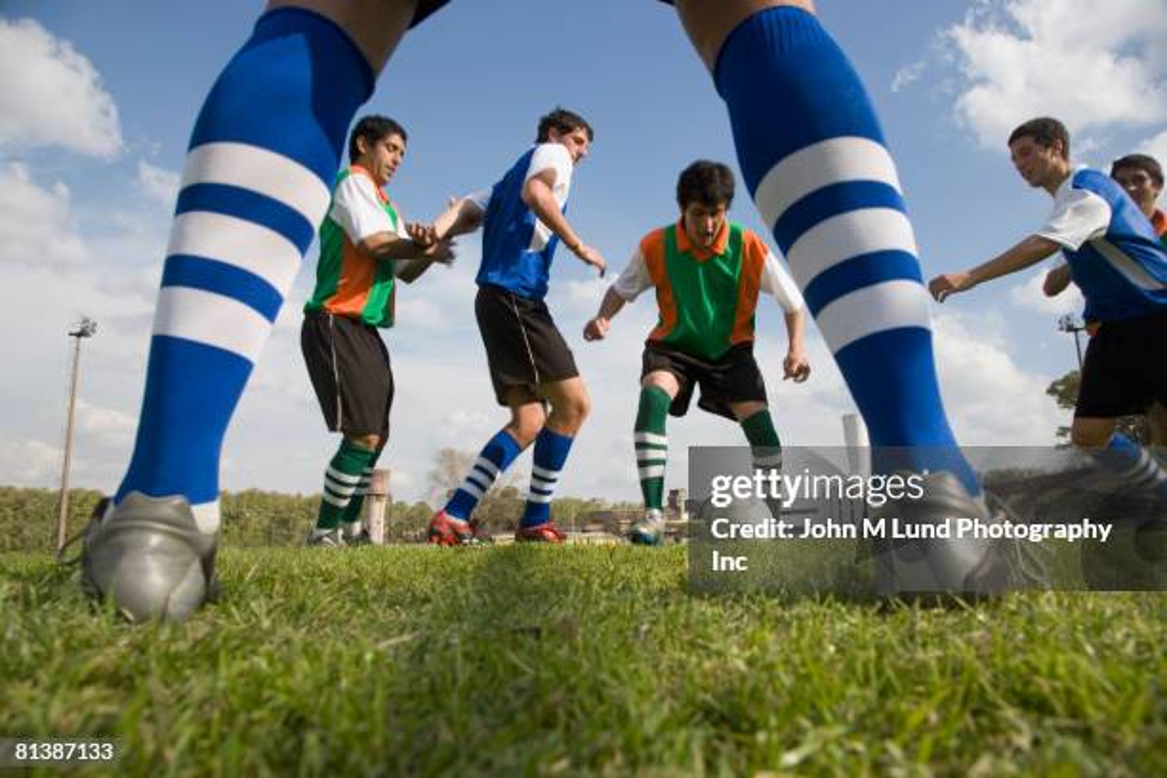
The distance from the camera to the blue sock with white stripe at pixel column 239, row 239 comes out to 77.1 cm.
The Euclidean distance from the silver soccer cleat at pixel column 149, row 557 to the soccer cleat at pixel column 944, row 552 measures 61.7 cm.
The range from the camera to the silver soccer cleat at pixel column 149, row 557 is 68.0 cm.
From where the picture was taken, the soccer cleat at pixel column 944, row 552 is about 71.4 cm away.
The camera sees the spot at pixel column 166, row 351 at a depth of 74.2 cm.
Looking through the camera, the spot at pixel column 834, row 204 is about 80.2 cm away.
